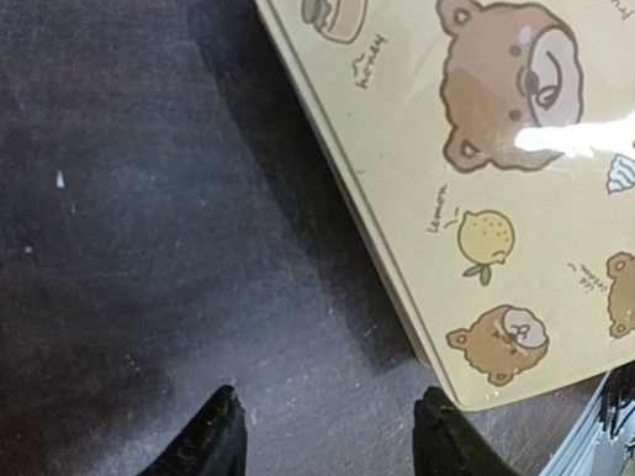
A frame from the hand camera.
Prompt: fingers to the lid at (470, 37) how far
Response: Around 10.6 cm

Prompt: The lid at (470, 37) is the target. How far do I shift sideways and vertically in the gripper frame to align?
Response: Right 4.0 cm, then up 8.2 cm

